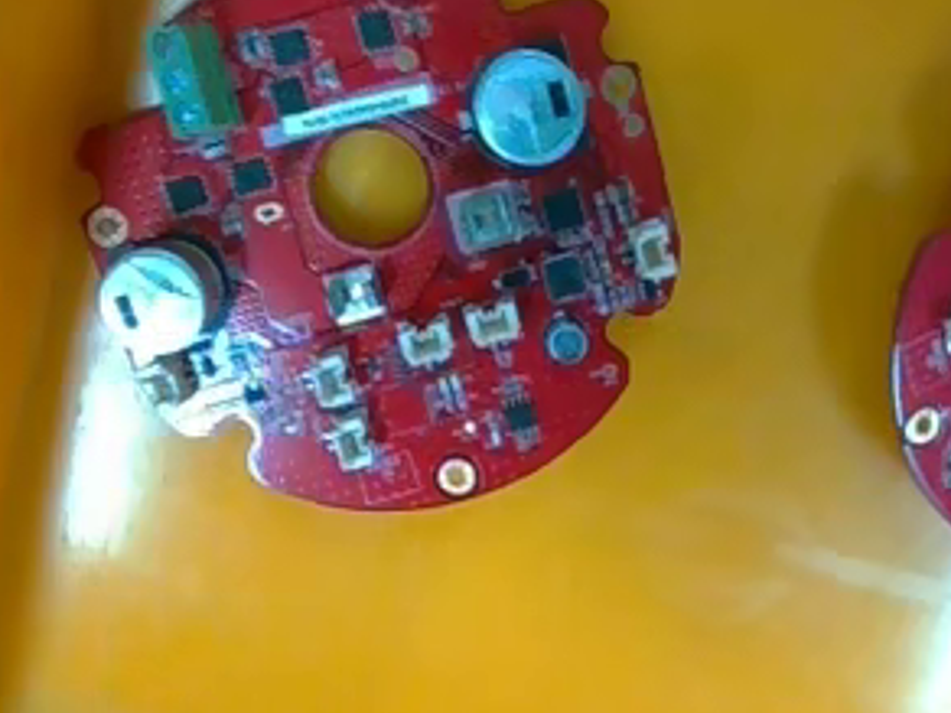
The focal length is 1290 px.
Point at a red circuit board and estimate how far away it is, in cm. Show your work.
Location: (398, 37)
Edges: (228, 293), (646, 104)
Size in the image = sqrt((646 - 228)^2 + (293 - 104)^2) = 459 px
Real size ≈ 7.3 cm
Distance = focal length * real size / size in the image = 1290 * 7.3 / 459 = 20.5 cm
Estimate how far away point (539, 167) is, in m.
0.20
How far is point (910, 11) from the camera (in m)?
0.21
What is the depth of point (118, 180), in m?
0.20
